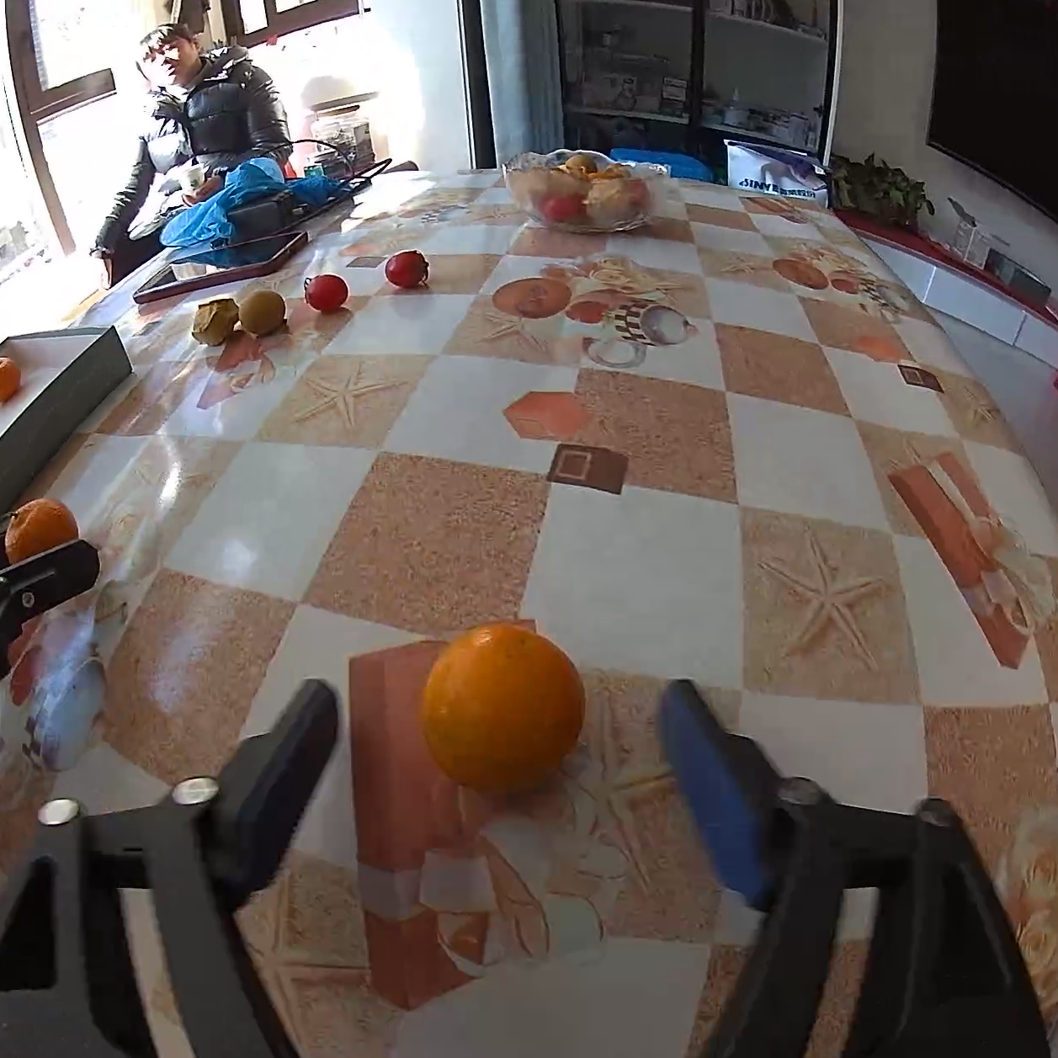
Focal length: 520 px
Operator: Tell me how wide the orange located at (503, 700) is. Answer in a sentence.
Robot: To grasp the orange located at (503, 700), the gripper must open about 3.3 centimeters.
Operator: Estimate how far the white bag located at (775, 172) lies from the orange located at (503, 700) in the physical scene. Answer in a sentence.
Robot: The 3D distance between the orange located at (503, 700) and the white bag located at (775, 172) comes to 172.2 centimeters.
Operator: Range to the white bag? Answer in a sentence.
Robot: The camera is separated from the white bag by 107.8 centimeters.
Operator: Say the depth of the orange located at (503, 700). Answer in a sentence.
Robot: From the viewpoint of this photo, the orange located at (503, 700) is 9.5 centimeters away.
